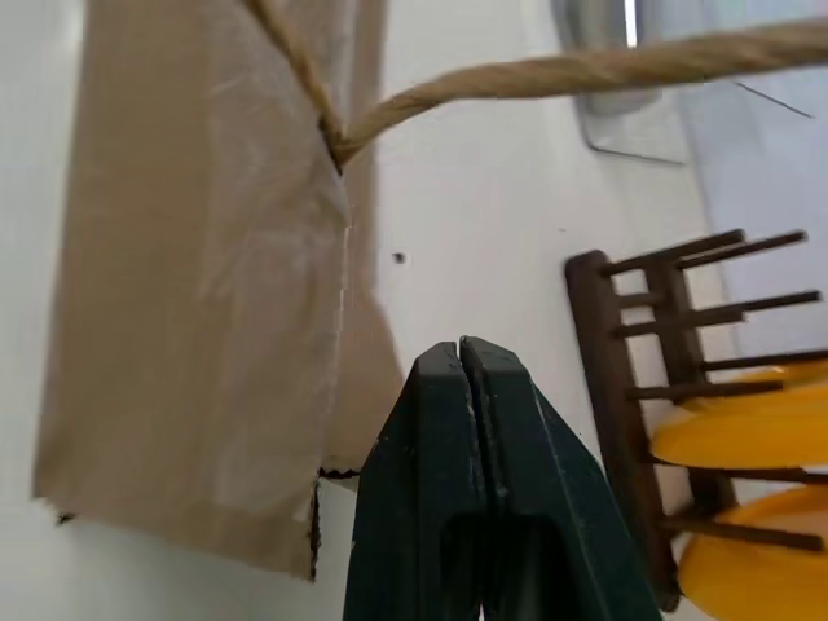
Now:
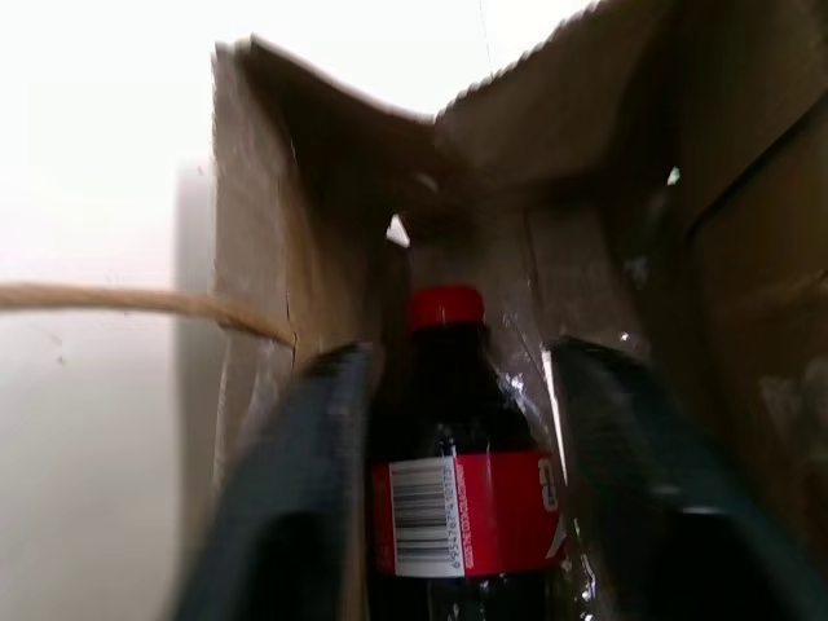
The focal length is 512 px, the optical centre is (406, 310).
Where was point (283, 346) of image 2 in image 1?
moved
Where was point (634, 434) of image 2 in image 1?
on the gripper
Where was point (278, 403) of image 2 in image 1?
on the gripper
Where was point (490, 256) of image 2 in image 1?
out of view
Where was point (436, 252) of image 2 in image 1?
out of view
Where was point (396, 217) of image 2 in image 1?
out of view
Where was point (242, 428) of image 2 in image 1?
on the gripper
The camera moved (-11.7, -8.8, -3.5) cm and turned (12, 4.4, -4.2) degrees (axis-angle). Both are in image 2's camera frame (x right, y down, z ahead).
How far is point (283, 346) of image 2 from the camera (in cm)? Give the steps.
Match in image 1: it moved, so can't triangulate
Estimated depth ~ 8.8 cm
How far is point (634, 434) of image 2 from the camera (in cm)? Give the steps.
Match in image 1: it moves with the camera, so can't triangulate
Estimated depth ~ 6.7 cm
